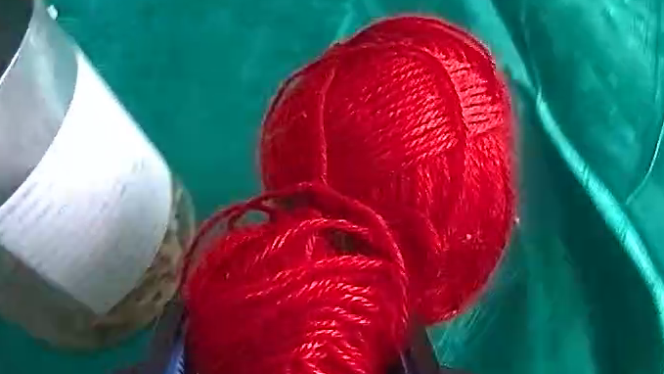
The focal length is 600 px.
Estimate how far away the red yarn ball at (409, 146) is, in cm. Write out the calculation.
Real span ≈ 5.7 cm
Opposite edges: (311, 63), (509, 232)
Span in pixels = √((509 - 311)² + (232 - 63)²) = 260 px
Distance from the camera = focal length × real span / span in pixels = 600 × 5.7 / 260 = 13.2 cm
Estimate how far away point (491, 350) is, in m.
0.15
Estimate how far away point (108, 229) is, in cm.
15.6
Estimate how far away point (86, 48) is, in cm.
29.6
